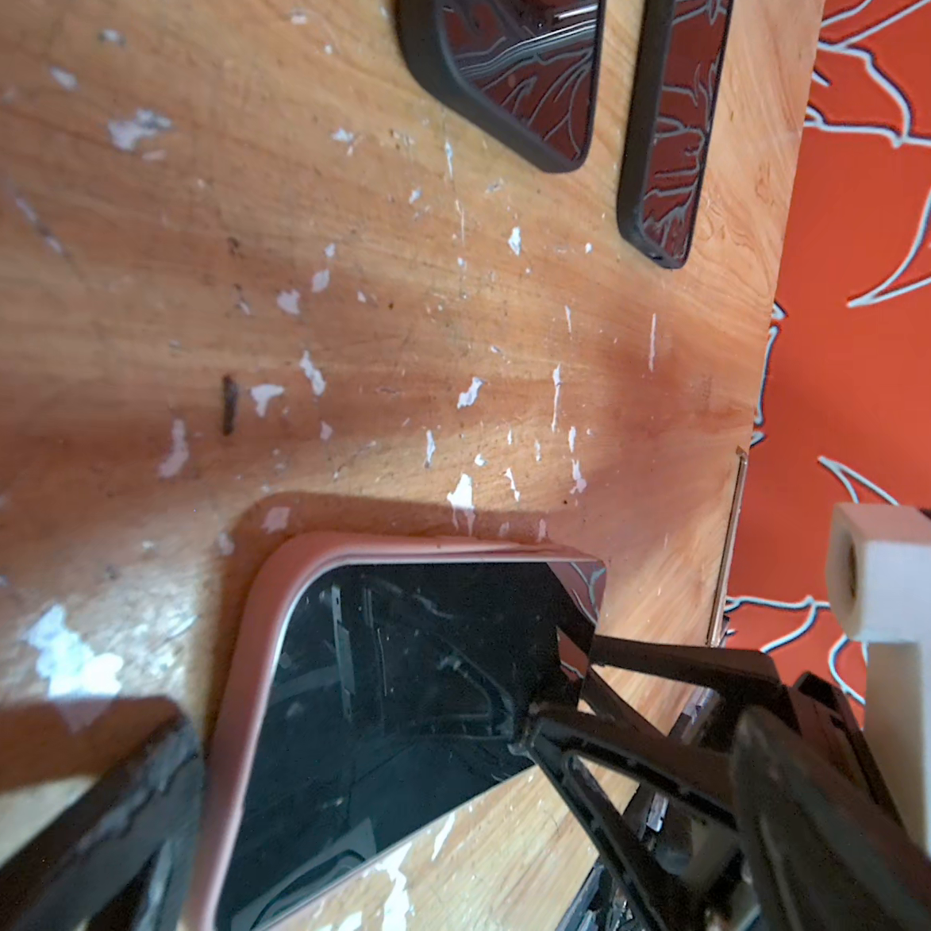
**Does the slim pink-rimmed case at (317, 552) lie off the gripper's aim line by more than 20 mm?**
Yes

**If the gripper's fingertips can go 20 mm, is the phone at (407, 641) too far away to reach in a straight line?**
Yes

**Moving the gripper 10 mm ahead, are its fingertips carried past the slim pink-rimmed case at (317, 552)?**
No

